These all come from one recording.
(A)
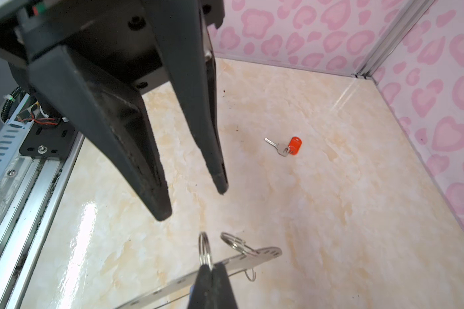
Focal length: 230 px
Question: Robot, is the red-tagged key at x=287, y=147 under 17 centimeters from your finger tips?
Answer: no

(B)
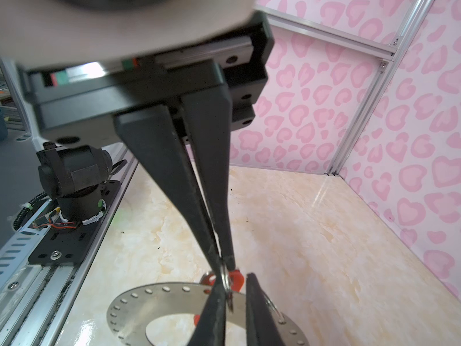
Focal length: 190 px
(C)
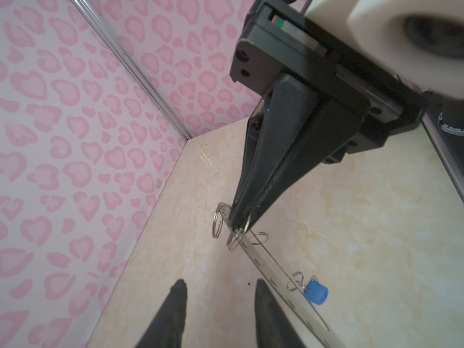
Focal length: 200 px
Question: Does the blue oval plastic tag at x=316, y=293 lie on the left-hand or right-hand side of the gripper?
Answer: right

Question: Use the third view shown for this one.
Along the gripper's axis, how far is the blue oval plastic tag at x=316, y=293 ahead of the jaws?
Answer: 12.2 centimeters

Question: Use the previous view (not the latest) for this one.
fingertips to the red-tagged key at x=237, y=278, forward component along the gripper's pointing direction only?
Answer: 0.7 centimeters

